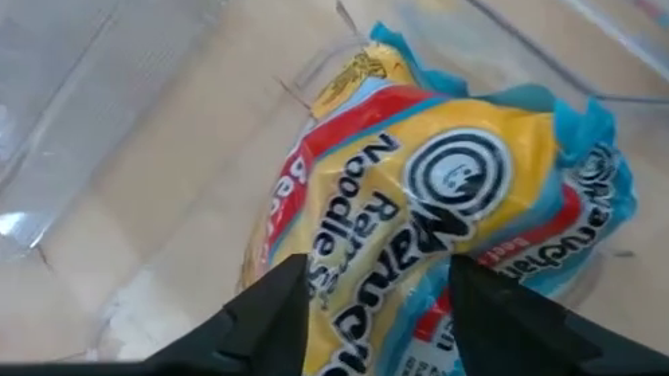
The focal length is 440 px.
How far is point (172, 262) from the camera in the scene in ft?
0.71

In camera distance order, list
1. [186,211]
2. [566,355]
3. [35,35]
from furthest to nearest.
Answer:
1. [35,35]
2. [186,211]
3. [566,355]

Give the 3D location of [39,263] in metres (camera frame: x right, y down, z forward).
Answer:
(-0.167, 0.043, 0.248)

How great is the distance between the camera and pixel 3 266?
259 mm

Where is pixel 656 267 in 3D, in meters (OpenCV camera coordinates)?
(0.111, 0.027, 0.146)

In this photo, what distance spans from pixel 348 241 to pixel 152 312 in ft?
0.52

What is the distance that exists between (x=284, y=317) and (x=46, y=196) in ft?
0.76

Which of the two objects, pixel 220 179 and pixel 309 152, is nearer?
pixel 309 152

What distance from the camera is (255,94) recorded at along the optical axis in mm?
205

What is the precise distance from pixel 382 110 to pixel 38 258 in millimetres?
235

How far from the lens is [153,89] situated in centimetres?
22.5

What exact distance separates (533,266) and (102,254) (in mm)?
216

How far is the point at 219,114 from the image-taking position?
0.693ft

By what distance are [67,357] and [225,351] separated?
232 millimetres

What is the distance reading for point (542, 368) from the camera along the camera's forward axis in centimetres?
6.6

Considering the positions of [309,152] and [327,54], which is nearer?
[309,152]

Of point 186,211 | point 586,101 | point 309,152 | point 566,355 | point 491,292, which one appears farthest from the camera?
point 186,211

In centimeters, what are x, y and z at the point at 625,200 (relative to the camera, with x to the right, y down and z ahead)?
(6.3, 0.3, 9.3)

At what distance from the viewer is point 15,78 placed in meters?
0.26

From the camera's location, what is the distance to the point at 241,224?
20.4 centimetres

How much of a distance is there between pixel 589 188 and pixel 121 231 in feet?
0.71

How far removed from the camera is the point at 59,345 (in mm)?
241

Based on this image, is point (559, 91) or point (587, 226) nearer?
point (587, 226)
